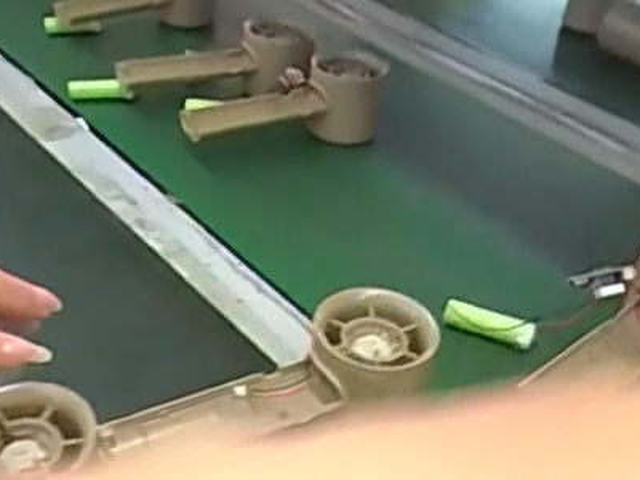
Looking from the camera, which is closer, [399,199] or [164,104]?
[164,104]

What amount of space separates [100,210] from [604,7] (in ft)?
1.896

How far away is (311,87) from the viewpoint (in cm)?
68.3

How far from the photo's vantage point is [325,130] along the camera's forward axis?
26.58 inches

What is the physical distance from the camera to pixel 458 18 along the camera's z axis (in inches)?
56.36

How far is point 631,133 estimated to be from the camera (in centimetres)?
73.2

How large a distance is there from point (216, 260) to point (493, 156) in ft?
1.032

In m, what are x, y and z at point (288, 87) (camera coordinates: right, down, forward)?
(-0.024, -0.117, 0.684)

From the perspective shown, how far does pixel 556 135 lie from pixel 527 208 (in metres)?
0.078

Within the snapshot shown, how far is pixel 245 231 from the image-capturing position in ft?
2.784

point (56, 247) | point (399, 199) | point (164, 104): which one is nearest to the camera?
point (56, 247)

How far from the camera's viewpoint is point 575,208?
0.778 m

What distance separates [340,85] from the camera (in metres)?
0.657

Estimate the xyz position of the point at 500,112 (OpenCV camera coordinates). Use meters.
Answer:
(0.145, -0.103, 0.727)

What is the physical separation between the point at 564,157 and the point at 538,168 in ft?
0.075

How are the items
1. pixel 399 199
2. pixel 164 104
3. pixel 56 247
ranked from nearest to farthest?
pixel 56 247
pixel 164 104
pixel 399 199

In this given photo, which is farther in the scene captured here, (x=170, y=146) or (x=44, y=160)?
(x=170, y=146)

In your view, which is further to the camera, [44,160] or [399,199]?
[399,199]

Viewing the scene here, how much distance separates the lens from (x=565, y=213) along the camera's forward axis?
0.784 metres

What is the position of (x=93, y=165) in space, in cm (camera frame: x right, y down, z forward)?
(-15.6, -5.1, 61.0)

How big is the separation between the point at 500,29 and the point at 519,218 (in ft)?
2.424

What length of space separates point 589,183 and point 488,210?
0.288 ft

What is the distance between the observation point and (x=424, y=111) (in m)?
0.718
